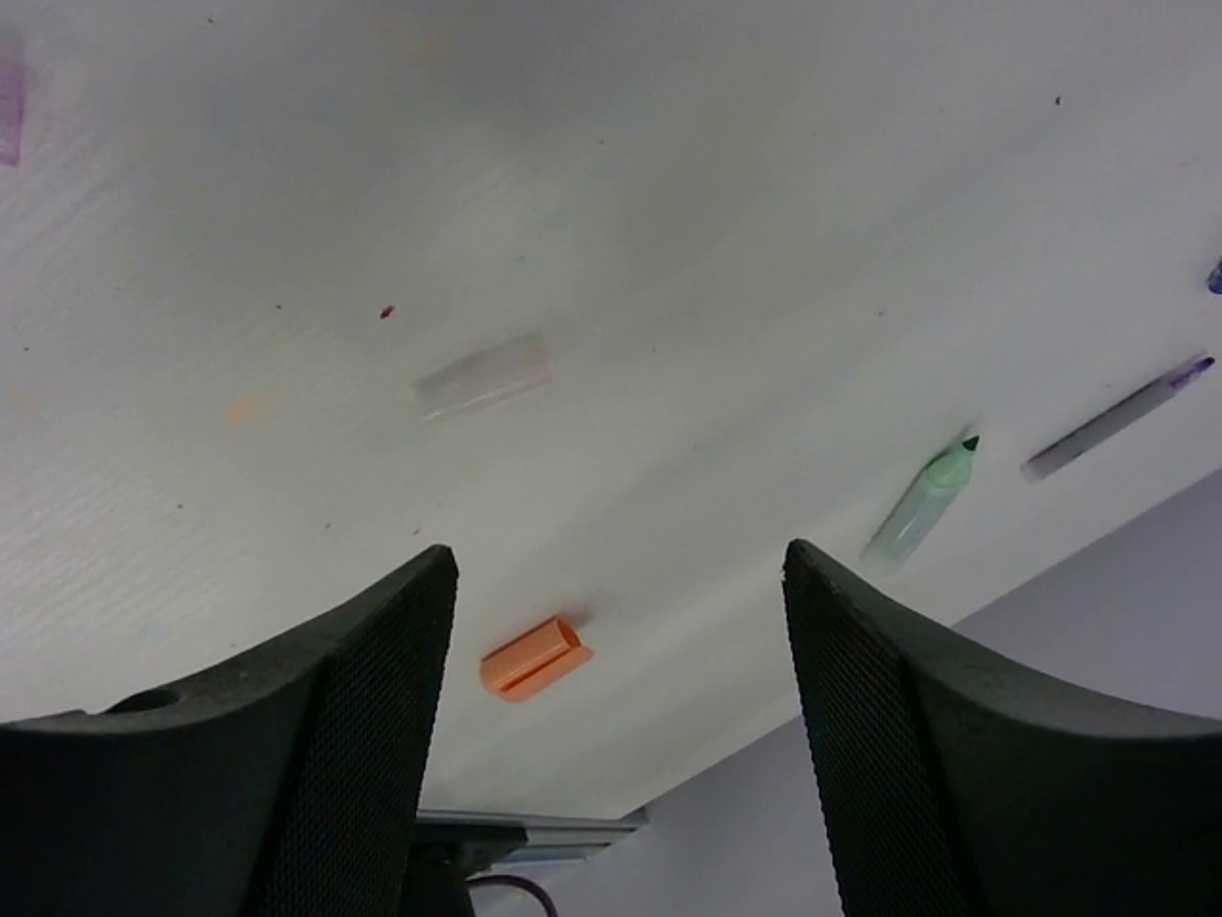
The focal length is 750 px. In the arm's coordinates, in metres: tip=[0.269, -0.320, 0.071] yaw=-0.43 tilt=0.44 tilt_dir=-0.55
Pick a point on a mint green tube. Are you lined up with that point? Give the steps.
Mint green tube: at (944, 478)
Spot straight below the gripper: (507, 352)
Error right in the image ≈ 0.181 m
Error up in the image ≈ -0.140 m
Image right, in the arm's axes = (cos(yaw), sin(yaw)) = (cos(-0.43), sin(-0.43)) = (0.909, -0.417)
Image up, in the arm's axes = (-sin(yaw), cos(yaw)) = (0.417, 0.909)
Move = error right · image right + error up · image up = 0.181 · (0.909, -0.417) + (-0.140) · (0.417, 0.909) = (0.106, -0.203) m
Goal = tip + move = (0.269, -0.320) + (0.106, -0.203) = (0.375, -0.523) m
Distance to move = √(0.106² + (-0.203)²) = 0.229 m
Lined up (within 0.02 m)? 0.229 ≥ 0.02, so no
